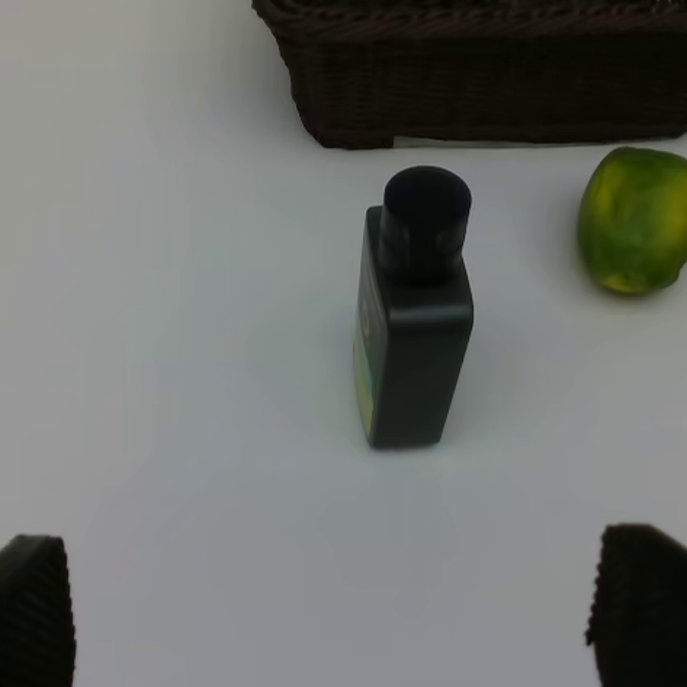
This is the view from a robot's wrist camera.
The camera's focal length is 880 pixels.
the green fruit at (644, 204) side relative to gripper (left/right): Right.
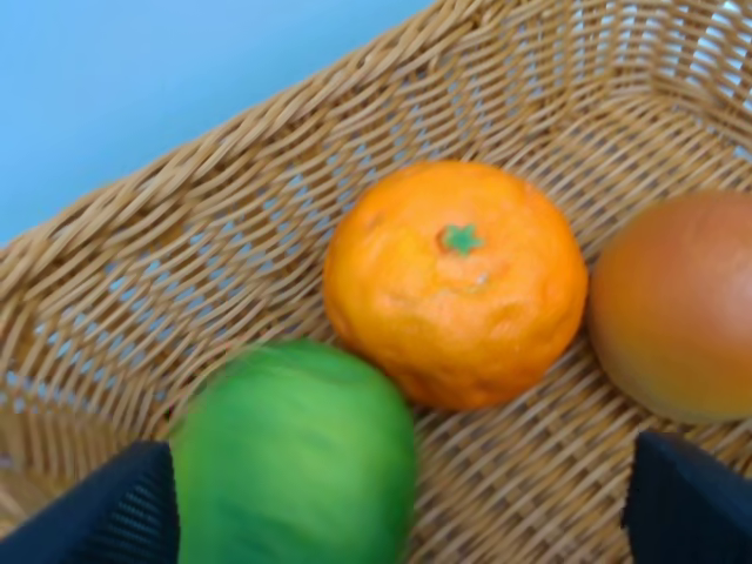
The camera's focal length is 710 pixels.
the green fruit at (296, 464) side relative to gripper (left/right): Left.
